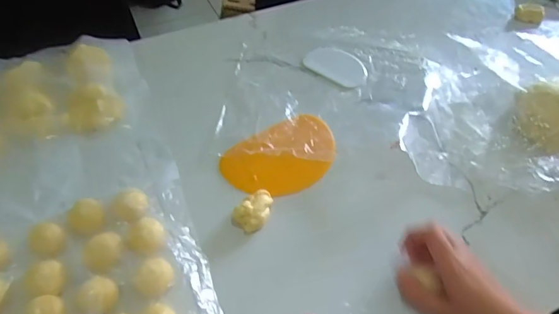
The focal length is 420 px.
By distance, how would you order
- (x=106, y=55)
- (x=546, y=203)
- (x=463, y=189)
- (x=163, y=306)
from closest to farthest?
(x=163, y=306)
(x=546, y=203)
(x=463, y=189)
(x=106, y=55)

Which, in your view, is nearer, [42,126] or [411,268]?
[411,268]

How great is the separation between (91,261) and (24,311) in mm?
69

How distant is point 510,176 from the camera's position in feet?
1.574

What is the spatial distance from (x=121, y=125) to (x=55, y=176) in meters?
0.099

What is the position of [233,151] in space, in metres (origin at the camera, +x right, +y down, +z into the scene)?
(-0.057, -0.007, 0.521)

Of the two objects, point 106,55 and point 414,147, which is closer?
point 414,147

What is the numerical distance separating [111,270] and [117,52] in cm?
32.8

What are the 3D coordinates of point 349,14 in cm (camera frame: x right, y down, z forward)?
(12.3, -25.0, 74.0)

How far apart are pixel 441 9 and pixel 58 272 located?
0.714 metres

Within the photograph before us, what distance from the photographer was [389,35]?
681 millimetres

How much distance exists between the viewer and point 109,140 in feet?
1.722

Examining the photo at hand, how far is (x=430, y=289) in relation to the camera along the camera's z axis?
16.08 inches

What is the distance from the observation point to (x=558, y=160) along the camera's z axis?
48.7cm

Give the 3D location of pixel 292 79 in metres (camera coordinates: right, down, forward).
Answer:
(0.019, -0.113, 0.614)

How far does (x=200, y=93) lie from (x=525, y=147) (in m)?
0.423

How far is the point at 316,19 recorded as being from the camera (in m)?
0.728

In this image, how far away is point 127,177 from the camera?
49.8 centimetres

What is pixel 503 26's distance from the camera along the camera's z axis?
717mm

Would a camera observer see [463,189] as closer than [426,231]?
No

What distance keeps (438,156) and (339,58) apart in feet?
0.728

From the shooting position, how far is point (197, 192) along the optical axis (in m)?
0.492

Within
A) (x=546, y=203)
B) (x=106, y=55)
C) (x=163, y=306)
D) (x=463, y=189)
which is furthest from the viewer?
(x=106, y=55)
